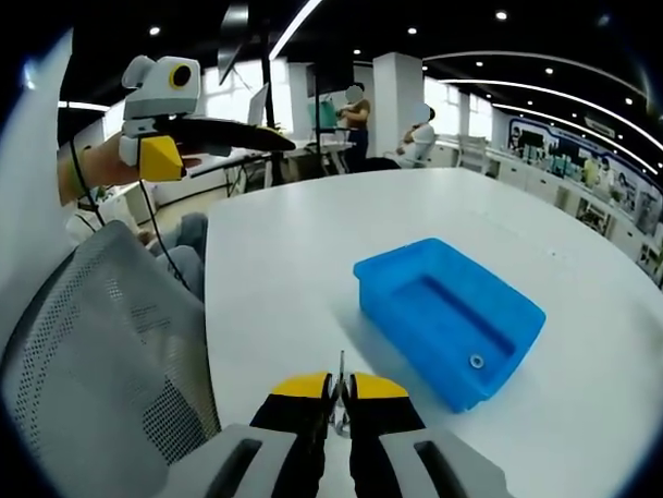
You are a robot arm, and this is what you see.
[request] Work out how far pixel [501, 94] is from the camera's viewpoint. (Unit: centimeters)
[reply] Its depth is about 343.0 cm.
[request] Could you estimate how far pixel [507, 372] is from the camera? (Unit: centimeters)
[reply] 10.4 cm, roughly.
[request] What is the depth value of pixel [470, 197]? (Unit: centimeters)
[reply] The camera is 57.3 cm from pixel [470, 197].
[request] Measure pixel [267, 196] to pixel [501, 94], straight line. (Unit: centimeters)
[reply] ~623.2 cm
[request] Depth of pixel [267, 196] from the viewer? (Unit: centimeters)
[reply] 61.5 cm, roughly.
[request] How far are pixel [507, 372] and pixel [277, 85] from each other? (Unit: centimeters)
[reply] Around 465.0 cm, point to point.
